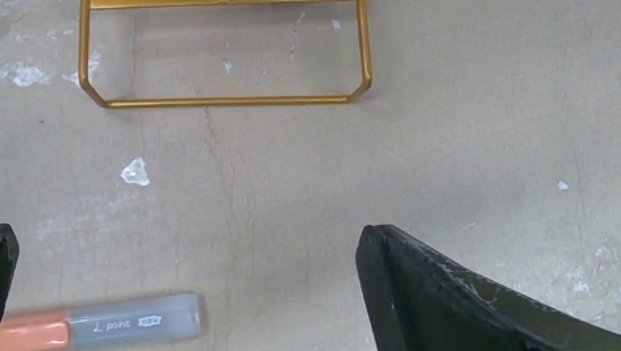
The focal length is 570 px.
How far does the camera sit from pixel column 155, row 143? Maybe 0.329m.
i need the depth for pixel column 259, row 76 That's 0.340m.
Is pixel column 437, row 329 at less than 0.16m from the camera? Yep
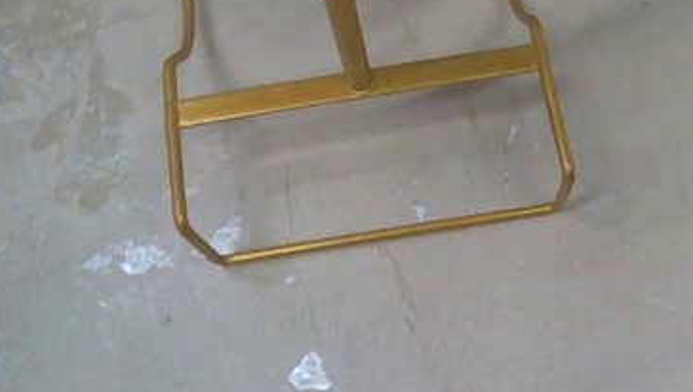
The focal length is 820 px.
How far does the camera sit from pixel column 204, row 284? Maybe 0.369m.
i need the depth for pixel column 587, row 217 That's 0.350m.
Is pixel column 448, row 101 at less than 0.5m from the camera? Yep
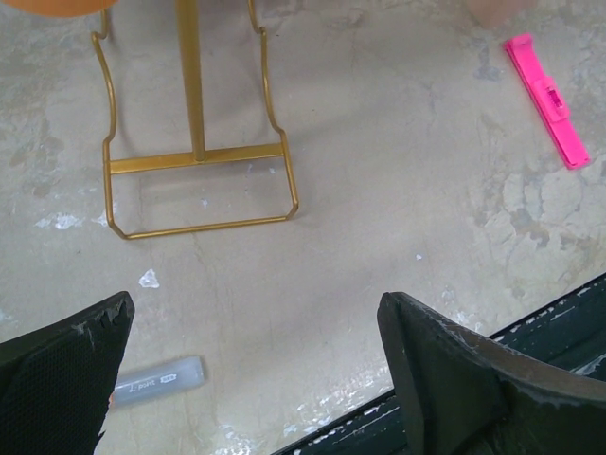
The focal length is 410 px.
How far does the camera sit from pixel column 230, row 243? Maybe 0.371m.
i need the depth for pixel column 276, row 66 That's 0.417m.
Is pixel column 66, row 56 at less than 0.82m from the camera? Yep
